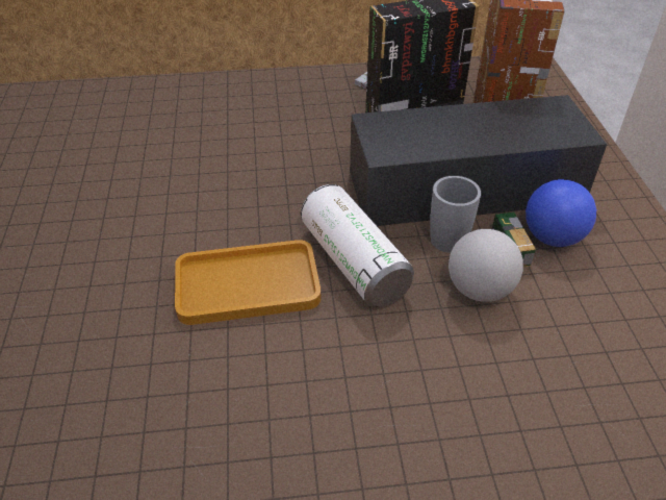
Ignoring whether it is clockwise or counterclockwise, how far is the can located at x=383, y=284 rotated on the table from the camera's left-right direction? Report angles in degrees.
61
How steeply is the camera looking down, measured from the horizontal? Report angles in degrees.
44
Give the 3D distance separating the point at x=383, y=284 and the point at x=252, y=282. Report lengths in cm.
13.0
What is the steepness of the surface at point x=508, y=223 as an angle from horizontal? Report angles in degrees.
1
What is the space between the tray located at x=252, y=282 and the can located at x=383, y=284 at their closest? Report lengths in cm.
0.8
